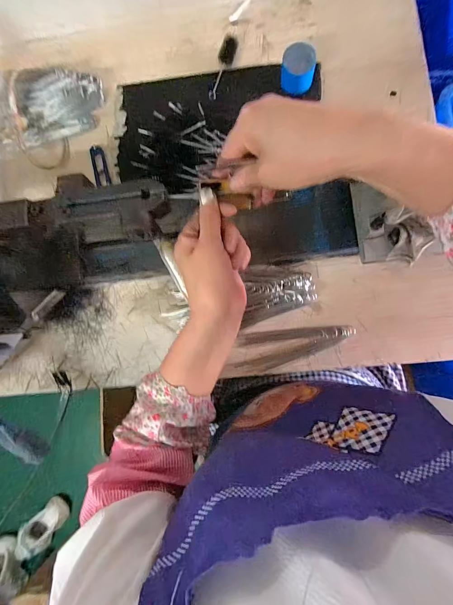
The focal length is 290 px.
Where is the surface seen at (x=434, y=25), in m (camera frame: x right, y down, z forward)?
(0.686, -0.913, 0.946)

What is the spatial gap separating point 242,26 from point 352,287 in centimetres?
45.3

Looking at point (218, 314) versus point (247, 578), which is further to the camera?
point (218, 314)

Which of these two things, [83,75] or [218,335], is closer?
[218,335]

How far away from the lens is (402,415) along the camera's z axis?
0.745 feet

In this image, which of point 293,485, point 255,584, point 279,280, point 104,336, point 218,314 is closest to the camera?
point 255,584

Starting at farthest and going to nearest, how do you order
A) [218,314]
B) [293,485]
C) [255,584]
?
[218,314] → [293,485] → [255,584]

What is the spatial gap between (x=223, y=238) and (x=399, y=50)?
45.5 centimetres

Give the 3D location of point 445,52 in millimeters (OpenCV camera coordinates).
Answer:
(727, -828, 949)

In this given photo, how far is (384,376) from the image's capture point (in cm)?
43.8

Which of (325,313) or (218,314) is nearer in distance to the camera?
(218,314)

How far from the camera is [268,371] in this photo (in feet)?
1.379

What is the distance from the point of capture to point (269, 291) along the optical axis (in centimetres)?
39.0

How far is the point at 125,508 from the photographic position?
0.244 m

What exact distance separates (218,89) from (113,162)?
0.202 meters

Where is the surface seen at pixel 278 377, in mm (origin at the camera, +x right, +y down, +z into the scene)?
(76, 110, 420)

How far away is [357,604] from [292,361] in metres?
0.296

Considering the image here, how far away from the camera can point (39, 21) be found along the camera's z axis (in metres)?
0.475

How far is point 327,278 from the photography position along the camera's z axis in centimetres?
41.8

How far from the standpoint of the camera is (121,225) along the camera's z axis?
289 millimetres

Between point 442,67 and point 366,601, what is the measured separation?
55.93 inches

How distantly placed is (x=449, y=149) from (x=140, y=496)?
35.2cm

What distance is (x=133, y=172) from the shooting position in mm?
447
